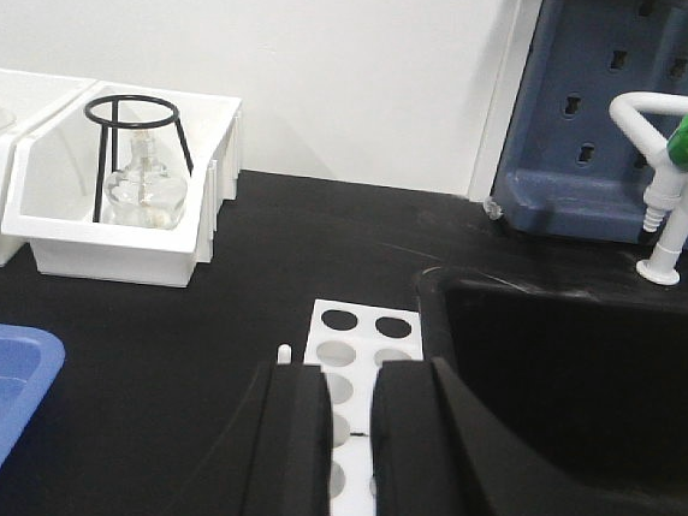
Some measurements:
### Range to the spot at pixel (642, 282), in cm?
63.2 cm

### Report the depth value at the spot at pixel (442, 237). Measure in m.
0.670 m

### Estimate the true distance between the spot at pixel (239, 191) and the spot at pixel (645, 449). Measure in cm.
55.4 cm

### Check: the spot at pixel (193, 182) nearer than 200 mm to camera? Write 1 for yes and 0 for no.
0

